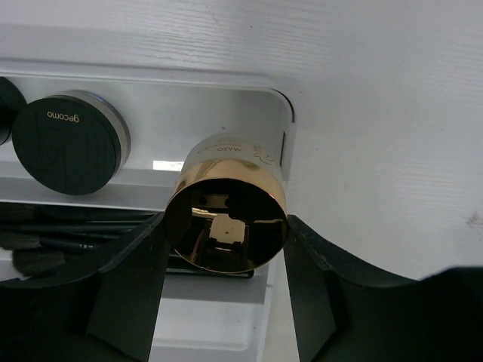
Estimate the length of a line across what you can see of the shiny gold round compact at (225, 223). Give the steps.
Physical span ≈ 6.8 cm
Edges: (207, 268), (258, 143)
Span in pixels = √((258 − 207)² + (268 − 143)²) = 135 px
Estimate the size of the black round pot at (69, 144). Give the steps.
Physical span ≈ 6.6 cm
Edges: (33, 177), (107, 102)
Span in pixels = √((107 − 33)² + (177 − 102)²) = 105 px
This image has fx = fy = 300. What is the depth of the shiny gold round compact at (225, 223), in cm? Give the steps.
Distance from the camera = focal length × physical span ÷ span in pixels = 300 × 6.8 ÷ 135 = 15.1 cm
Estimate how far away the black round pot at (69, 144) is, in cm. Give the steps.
Distance from the camera = focal length × physical span ÷ span in pixels = 300 × 6.6 ÷ 105 = 18.9 cm
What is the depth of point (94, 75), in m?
0.18
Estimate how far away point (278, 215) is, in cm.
13.4
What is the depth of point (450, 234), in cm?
23.6
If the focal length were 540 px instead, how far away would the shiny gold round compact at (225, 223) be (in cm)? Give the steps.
Distance from the camera = focal length × physical span ÷ span in pixels = 540 × 6.8 ÷ 135 = 27.2 cm
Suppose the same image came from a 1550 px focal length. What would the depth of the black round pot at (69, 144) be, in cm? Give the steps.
Distance from the camera = focal length × physical span ÷ span in pixels = 1550 × 6.6 ÷ 105 = 97.4 cm
